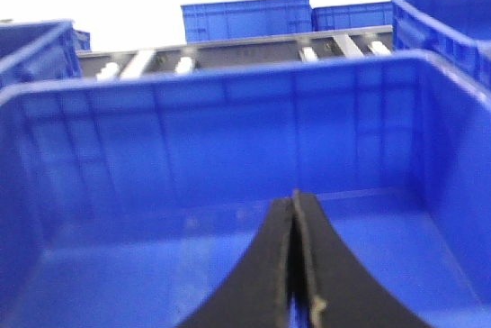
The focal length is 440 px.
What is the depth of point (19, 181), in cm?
41.1
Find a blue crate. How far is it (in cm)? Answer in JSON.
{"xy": [227, 20], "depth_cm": 128.3}
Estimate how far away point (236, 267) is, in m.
0.081
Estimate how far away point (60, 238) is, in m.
0.453
